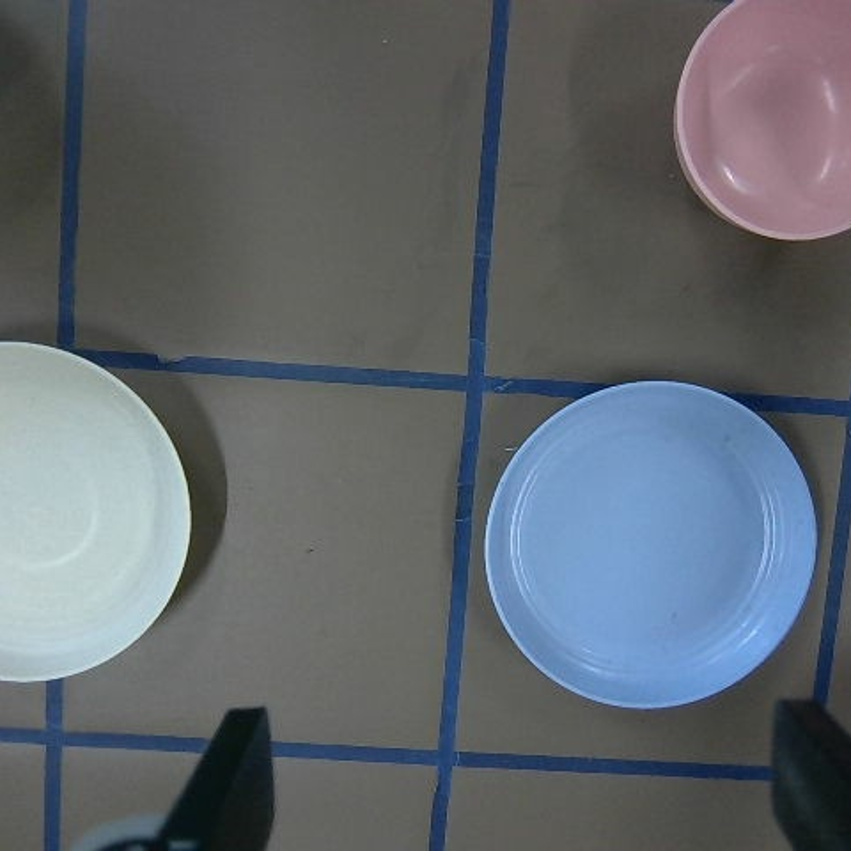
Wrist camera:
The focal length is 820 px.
Q: Imagine arms parked at each side of the frame. Which arm, left or right, would need to stretch more to reach the light blue plate at pixel column 651, row 543?
A: left
Q: Suppose the arm on whichever side of the frame is closer handles the light blue plate at pixel column 651, row 543. Is that the right-side arm?
A: yes
